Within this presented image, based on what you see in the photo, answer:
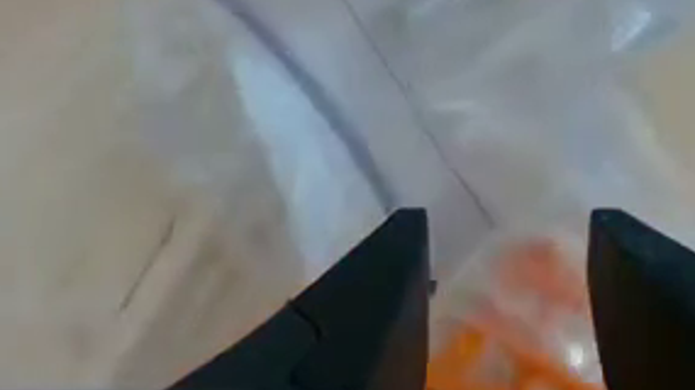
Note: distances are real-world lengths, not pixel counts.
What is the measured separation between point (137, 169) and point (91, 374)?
0.043 m

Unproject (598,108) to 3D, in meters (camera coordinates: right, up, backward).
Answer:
(0.067, 0.023, -0.205)

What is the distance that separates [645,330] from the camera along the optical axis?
77mm

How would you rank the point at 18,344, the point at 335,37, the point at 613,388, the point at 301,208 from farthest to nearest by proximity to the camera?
the point at 335,37 > the point at 301,208 > the point at 18,344 > the point at 613,388

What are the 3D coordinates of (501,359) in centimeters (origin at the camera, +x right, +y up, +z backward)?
(3.3, -3.5, -17.2)

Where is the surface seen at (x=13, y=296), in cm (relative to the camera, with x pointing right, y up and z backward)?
(-6.4, -1.9, -16.0)

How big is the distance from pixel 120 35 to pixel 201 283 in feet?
0.208

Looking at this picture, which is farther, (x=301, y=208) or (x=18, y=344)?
(x=301, y=208)

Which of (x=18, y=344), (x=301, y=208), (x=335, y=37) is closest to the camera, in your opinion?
(x=18, y=344)

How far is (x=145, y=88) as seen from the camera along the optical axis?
0.183 metres

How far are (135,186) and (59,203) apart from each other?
0.015m

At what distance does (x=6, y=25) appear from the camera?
7.20 inches

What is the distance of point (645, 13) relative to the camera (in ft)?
0.730

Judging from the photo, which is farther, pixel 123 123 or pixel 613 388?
pixel 123 123

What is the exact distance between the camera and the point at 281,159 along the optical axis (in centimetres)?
18.2

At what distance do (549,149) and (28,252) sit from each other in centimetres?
12.1

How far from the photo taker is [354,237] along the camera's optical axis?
7.00 inches

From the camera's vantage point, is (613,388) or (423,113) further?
(423,113)

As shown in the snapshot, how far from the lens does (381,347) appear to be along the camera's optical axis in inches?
2.71

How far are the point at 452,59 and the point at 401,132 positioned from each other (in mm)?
27

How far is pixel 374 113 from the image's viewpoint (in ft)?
0.629

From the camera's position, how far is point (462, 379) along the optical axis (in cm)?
16.8

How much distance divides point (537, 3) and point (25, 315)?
0.149 m
